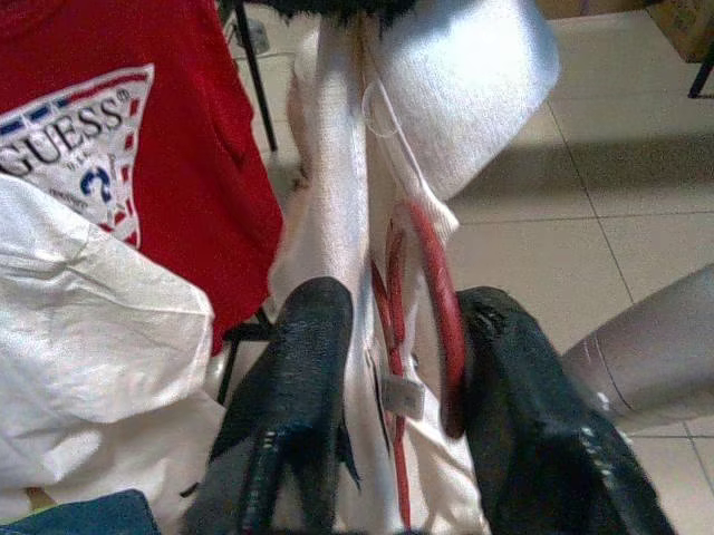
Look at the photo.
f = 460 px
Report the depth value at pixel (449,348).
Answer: 0.078 metres
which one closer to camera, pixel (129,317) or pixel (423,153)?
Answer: pixel (423,153)
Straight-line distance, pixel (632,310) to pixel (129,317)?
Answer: 0.403 metres
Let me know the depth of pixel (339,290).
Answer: 0.090 metres
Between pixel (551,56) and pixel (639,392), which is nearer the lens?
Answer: pixel (551,56)
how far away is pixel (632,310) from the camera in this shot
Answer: 0.363 metres
